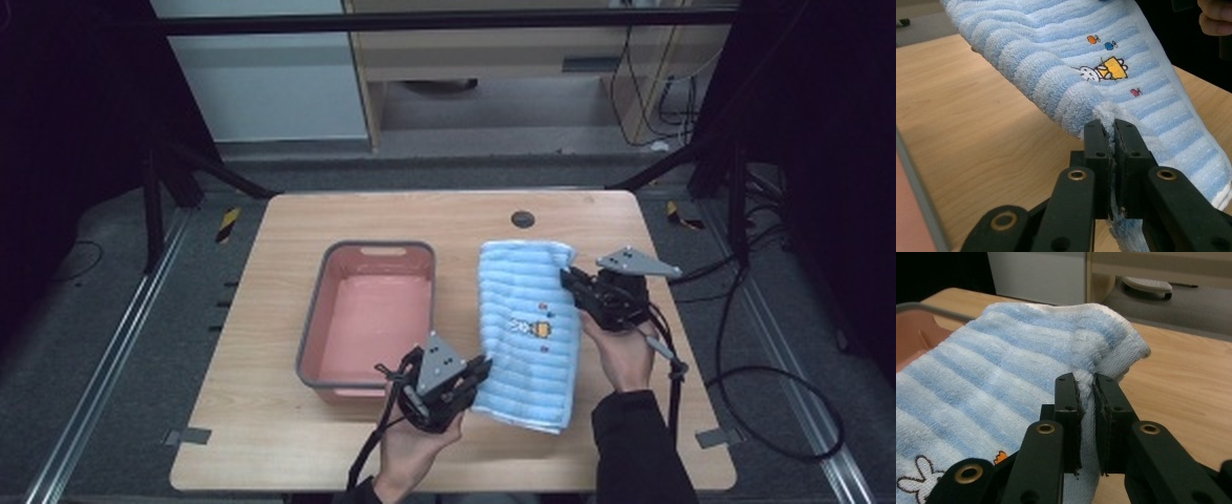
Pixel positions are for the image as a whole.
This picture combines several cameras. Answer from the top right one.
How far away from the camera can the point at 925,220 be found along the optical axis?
13.1cm

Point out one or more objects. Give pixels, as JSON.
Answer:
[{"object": "cloth", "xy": [1108, 112]}]

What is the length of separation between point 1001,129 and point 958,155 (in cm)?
5.8

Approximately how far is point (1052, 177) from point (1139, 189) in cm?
18.1

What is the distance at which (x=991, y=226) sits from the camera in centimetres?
5.6

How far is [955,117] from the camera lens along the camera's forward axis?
317 mm

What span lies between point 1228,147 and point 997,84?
1.137 ft

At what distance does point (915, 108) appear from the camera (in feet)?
1.08

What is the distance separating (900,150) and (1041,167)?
0.434ft

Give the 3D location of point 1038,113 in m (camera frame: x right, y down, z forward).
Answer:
(-0.035, -0.017, 0.323)

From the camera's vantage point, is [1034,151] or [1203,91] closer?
[1034,151]

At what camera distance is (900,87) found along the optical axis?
36.2 cm

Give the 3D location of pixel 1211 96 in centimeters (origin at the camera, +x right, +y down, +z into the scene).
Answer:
(24.5, -5.0, 35.7)

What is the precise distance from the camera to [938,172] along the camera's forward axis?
0.26 meters

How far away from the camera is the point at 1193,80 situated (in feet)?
1.28

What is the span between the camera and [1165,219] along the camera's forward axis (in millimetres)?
58

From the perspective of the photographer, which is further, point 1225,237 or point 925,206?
point 925,206

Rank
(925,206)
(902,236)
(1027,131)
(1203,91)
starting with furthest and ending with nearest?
1. (1203,91)
2. (1027,131)
3. (902,236)
4. (925,206)
